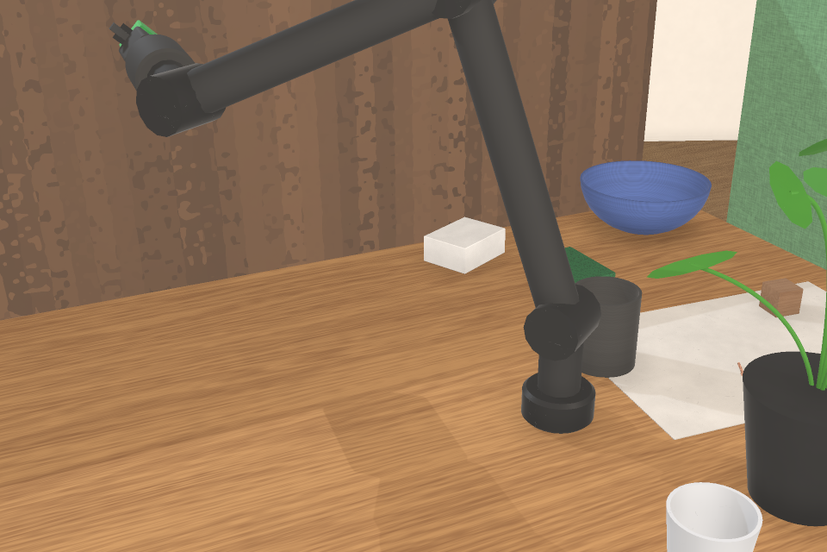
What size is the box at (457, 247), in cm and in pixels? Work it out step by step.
True size ≈ 11.6 cm
Opposite edges: (429, 261), (502, 227)
Size in pixels = √((502 − 429)² + (261 − 227)²) = 81 px
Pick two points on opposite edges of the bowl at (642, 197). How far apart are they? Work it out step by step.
True size ≈ 17.6 cm
Opposite edges: (584, 197), (707, 197)
Size in pixels = 707 − 584 = 123 px
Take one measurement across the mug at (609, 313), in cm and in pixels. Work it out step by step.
True size ≈ 11.4 cm
Opposite edges: (607, 277), (614, 376)
Size in pixels = √((614 − 607)² + (376 − 277)²) = 99 px
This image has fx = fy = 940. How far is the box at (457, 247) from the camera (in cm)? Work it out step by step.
Depth = focal length × true size / size in pixels = 940 × 11.6 / 81 = 134.6 cm
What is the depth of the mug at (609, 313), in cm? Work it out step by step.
Depth = focal length × true size / size in pixels = 940 × 11.4 / 99 = 108.2 cm
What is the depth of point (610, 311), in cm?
100.9
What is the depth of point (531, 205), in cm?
88.2
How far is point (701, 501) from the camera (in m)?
0.727
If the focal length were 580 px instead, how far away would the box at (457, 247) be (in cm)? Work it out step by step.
Depth = focal length × true size / size in pixels = 580 × 11.6 / 81 = 83.1 cm
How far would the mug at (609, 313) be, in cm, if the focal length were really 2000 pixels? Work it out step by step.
Depth = focal length × true size / size in pixels = 2000 × 11.4 / 99 = 230.3 cm
